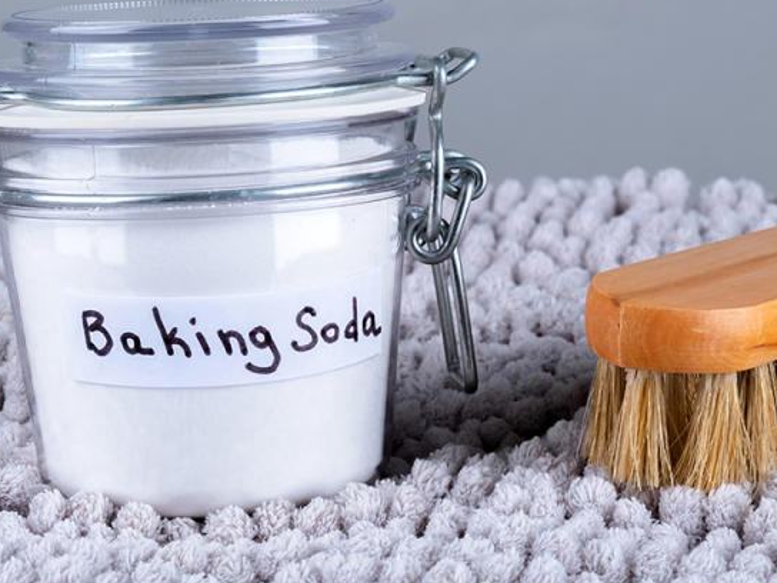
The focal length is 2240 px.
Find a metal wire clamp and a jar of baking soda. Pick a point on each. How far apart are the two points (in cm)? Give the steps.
Metal wire clamp: pixel (417, 223), depth ≈ 47.0 cm
Jar of baking soda: pixel (213, 236), depth ≈ 43.4 cm
Offset across the image ≈ 4.0 cm
Depth offset = 47.0 - 43.4 = 3.6 cm
Straight-line distance = √(offset across the image² + depth offset²) = √(4.0² + 3.6²) = 5.4 cm
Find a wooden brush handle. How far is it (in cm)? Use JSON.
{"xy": [769, 293], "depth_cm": 45.1}
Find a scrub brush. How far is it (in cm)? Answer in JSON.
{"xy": [762, 350], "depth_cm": 44.6}
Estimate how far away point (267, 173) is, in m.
0.44
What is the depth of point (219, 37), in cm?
43.6
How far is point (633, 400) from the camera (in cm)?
44.7
